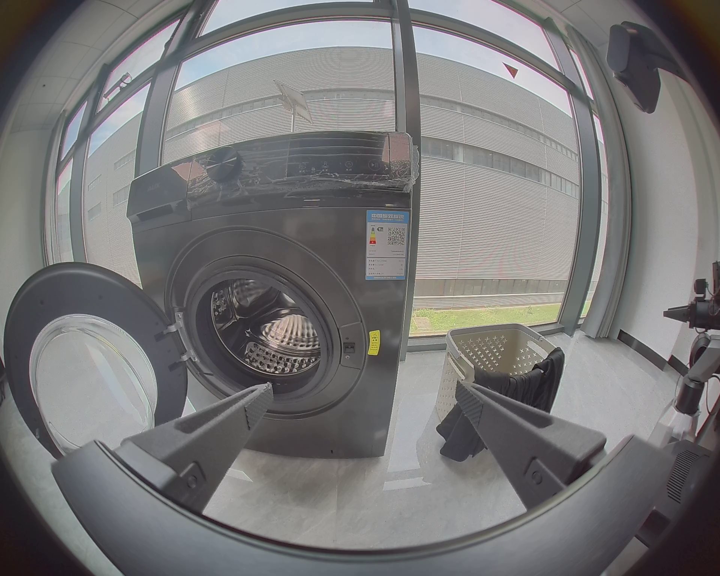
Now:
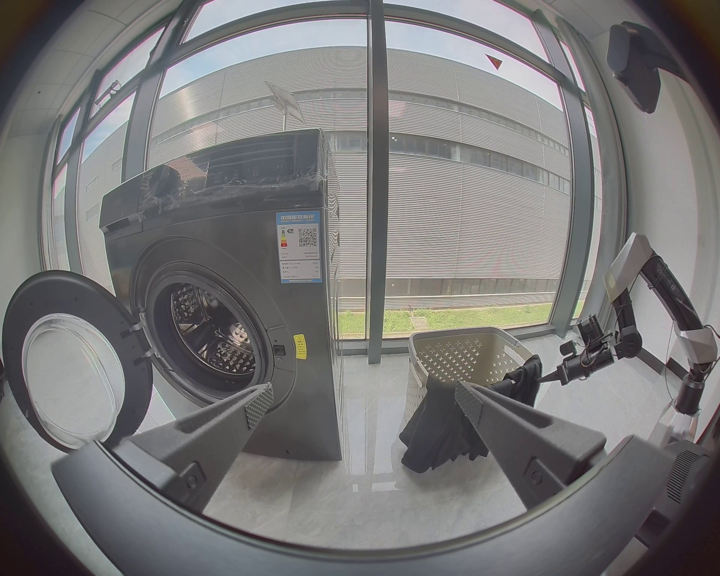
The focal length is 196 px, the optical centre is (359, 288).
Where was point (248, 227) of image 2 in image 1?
[335, 222]
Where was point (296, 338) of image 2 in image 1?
[371, 334]
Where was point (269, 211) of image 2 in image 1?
[359, 207]
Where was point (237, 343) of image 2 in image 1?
[269, 344]
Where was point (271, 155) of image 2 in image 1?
[363, 152]
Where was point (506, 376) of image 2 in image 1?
[535, 366]
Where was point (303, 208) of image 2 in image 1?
[394, 207]
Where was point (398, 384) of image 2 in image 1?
[424, 381]
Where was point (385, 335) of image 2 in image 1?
[409, 334]
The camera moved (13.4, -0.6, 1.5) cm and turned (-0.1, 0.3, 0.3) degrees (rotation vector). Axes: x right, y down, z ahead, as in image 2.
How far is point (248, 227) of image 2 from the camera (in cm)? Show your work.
Match in image 1: (335, 222)
Lens distortion: too large to triangulate
Depth by eye: about 27.2 cm
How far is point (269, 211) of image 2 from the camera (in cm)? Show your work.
Match in image 1: (359, 207)
Lens distortion: too large to triangulate
Depth by eye: about 26.6 cm
